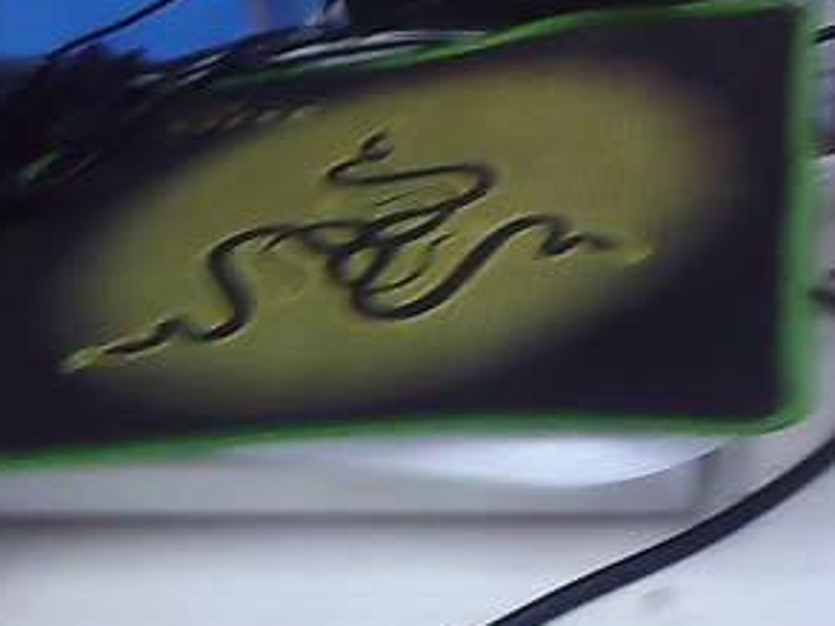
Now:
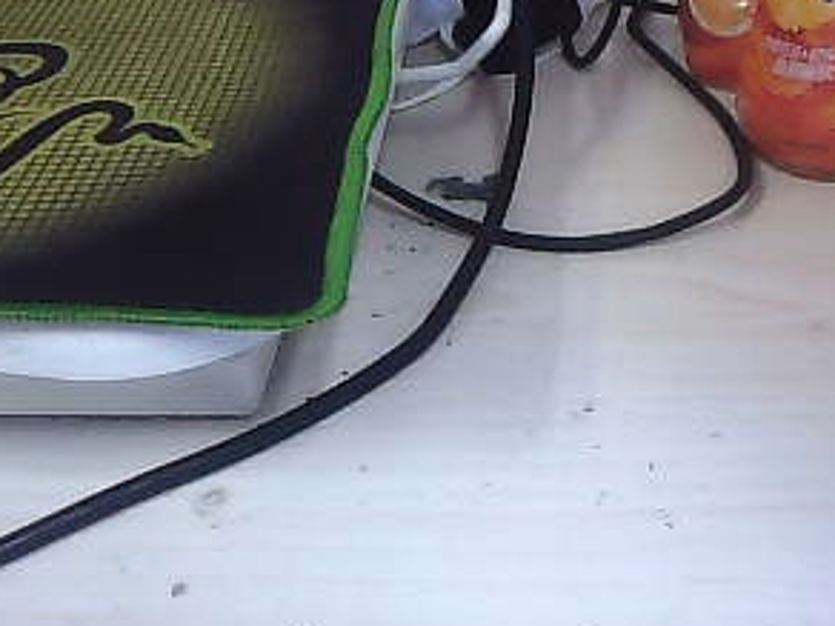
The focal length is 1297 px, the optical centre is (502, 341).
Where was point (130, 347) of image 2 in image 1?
[602, 453]
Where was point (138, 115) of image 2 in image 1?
[573, 227]
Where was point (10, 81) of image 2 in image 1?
[450, 200]
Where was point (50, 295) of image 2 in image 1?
[523, 407]
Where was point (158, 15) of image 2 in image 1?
[572, 129]
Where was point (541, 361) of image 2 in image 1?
out of view
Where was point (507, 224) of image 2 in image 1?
out of view
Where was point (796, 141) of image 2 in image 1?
out of view
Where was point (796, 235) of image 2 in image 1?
out of view
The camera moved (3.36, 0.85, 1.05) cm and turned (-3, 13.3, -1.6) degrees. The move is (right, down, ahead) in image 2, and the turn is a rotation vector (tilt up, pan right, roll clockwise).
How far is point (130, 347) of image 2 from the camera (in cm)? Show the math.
Same point in image 1: (602, 453)
Lens distortion: small
Without the rotation = (602, 453) rotated by (3, -13.3, 1.6) degrees = (297, 384)
Shift in x = 297 − 130 = 167 px
Pixels from centre = 297 − 502 = -205 px
Depth = (focal length × move right − pixels from centre × move ahead) ÷ shift = (1297 × 3.36 − (-205) × 1.05) ÷ 167 = (4357.92 − (-215.25)) ÷ 167 = 4573.17 ÷ 167 = 27.4 cm
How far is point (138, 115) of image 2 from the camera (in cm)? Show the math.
Same point in image 1: (573, 227)
Lens distortion: small
Without the rotation = (573, 227) rotated by (3, -13.3, 1.6) degrees = (273, 154)
Shift in x = 273 − 138 = 135 px
Pixels from centre = 273 − 502 = -229 px
Depth = (focal length × move right − pixels from centre × move ahead) ÷ shift = (1297 × 3.36 − (-229) × 1.05) ÷ 135 = (4357.92 − (-240.45)) ÷ 135 = 4598.37 ÷ 135 = 34.1 cm
